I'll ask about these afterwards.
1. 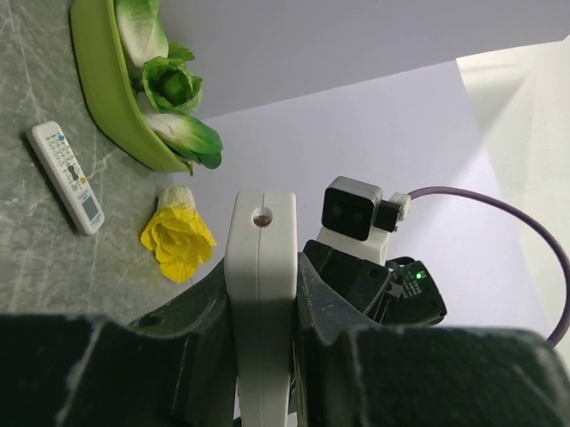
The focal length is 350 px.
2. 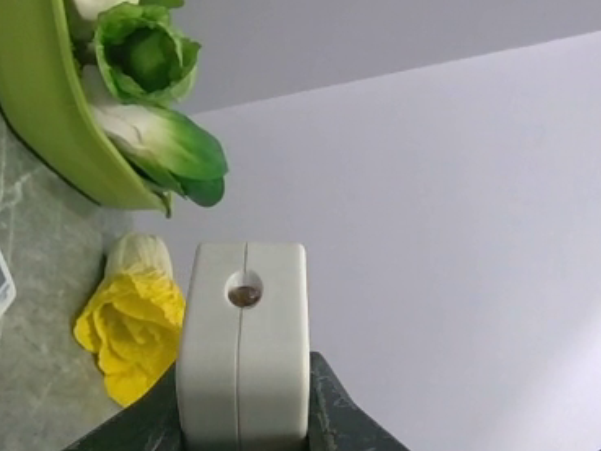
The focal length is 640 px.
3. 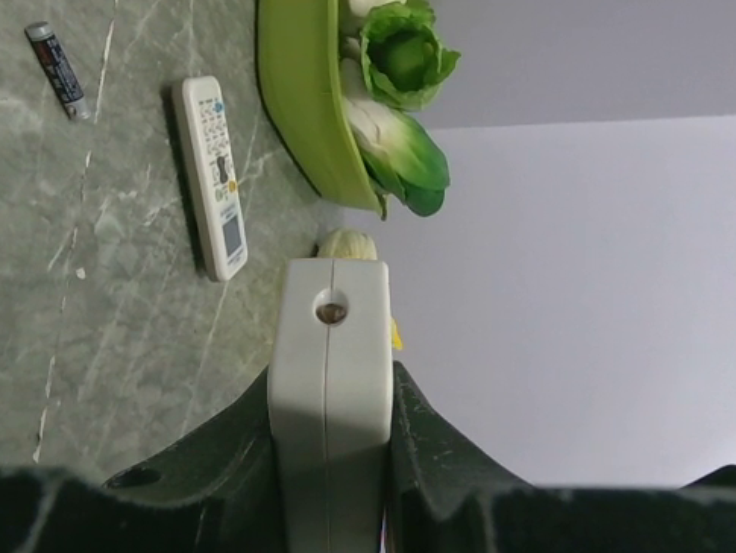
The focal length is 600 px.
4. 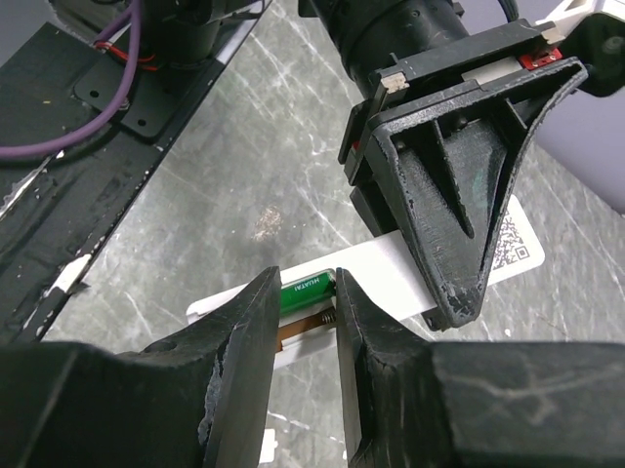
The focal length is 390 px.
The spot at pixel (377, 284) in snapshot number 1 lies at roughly 242 millimetres from the camera.
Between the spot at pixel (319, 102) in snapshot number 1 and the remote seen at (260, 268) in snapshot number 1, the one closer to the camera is the remote seen at (260, 268) in snapshot number 1.
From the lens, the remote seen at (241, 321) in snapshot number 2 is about 102 millimetres away.
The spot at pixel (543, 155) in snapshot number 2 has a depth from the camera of 986 millimetres.
